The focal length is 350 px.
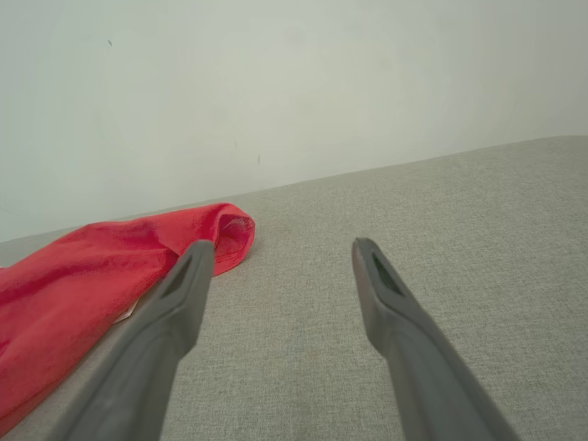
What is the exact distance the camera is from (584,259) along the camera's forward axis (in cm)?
23.7

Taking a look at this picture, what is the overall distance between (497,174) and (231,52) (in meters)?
0.44

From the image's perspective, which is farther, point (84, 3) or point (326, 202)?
point (84, 3)

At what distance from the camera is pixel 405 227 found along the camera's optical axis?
0.32 meters

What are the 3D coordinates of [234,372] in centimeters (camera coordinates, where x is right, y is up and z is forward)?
(-3.9, -10.0, 22.4)

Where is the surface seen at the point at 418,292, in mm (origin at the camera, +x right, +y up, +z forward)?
(89, -51, 245)

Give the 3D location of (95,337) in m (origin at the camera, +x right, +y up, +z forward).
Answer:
(-0.155, -0.091, 0.266)

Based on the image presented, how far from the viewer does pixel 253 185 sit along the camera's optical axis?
2.188 feet

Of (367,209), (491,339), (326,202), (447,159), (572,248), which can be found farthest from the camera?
(447,159)

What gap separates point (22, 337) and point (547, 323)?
13.98 inches

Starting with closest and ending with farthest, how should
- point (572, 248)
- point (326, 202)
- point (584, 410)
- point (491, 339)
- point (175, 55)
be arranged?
1. point (584, 410)
2. point (491, 339)
3. point (572, 248)
4. point (326, 202)
5. point (175, 55)

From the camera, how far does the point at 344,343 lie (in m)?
0.22

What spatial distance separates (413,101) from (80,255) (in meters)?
0.52

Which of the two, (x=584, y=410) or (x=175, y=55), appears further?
(x=175, y=55)

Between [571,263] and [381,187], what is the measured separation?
0.20 meters

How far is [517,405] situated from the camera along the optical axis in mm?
169

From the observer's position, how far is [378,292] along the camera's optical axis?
0.293 feet

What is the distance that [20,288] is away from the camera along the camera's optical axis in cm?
29.3

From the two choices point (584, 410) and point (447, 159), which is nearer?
point (584, 410)

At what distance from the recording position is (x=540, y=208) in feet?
0.98

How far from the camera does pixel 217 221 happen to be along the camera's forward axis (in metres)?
0.32

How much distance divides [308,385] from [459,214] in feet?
0.69

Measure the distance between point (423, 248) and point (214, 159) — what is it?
46.8cm
